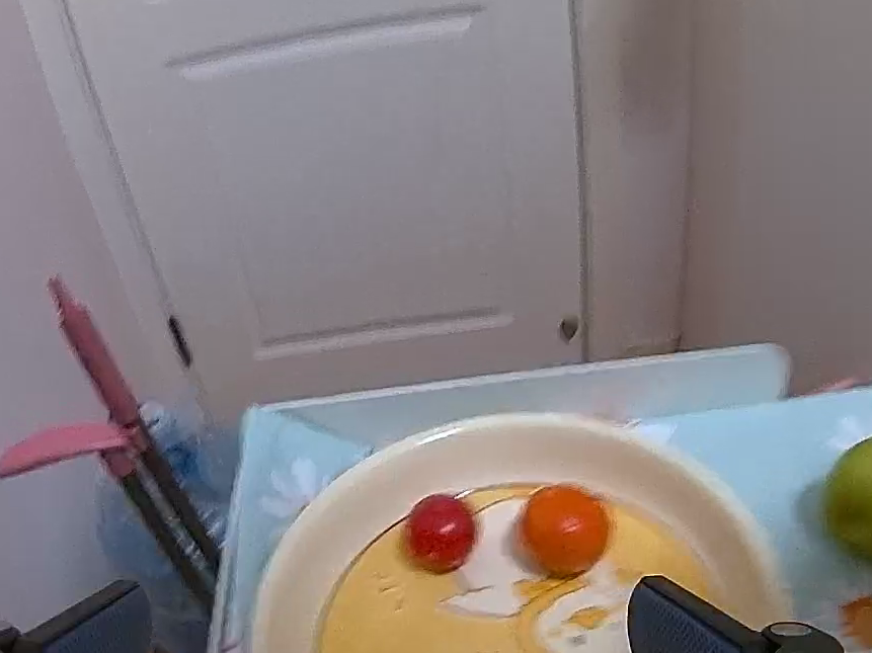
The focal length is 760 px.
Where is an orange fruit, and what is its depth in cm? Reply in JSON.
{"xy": [564, 524], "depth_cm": 29.2}
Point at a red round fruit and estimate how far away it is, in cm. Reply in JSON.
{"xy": [441, 528], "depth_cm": 30.6}
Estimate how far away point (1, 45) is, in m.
0.899
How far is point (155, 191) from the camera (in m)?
1.195
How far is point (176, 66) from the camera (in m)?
1.053
